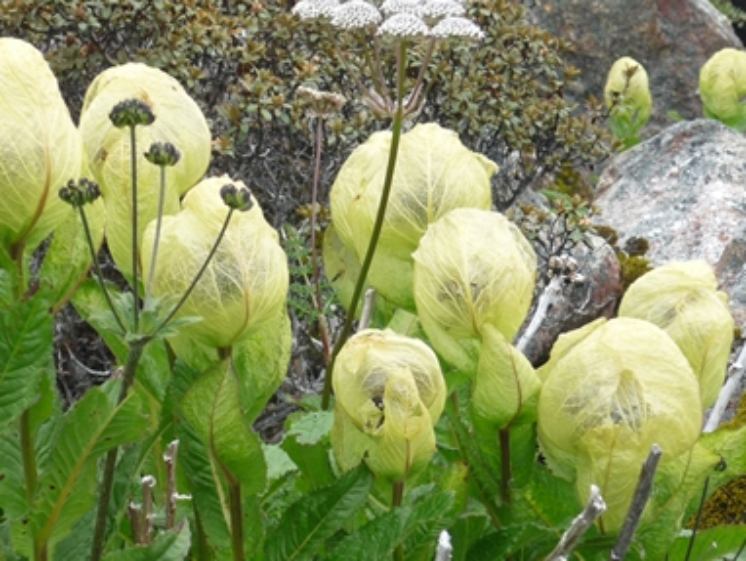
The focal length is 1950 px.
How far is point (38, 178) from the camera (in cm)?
89.3
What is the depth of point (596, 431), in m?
0.945
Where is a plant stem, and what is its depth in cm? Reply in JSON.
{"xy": [375, 231], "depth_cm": 104.5}
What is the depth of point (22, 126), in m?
0.887
